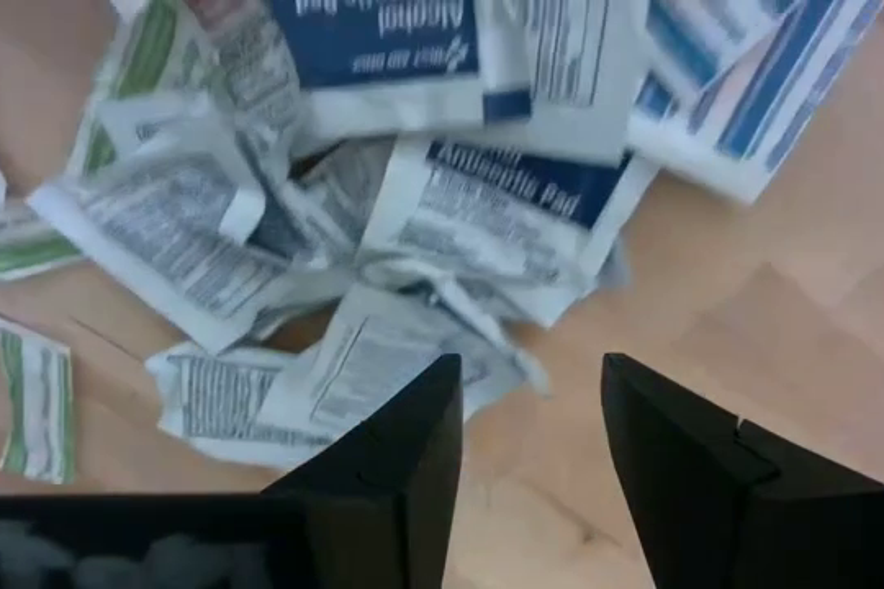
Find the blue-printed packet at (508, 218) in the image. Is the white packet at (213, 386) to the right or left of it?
left
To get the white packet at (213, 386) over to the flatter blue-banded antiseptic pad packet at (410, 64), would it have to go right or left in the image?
right
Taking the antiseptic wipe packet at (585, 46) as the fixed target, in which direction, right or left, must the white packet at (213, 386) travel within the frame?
right
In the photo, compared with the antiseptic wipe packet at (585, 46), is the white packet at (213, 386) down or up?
down
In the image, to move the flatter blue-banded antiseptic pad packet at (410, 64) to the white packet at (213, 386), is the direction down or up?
down
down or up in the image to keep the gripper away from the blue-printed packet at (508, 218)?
down
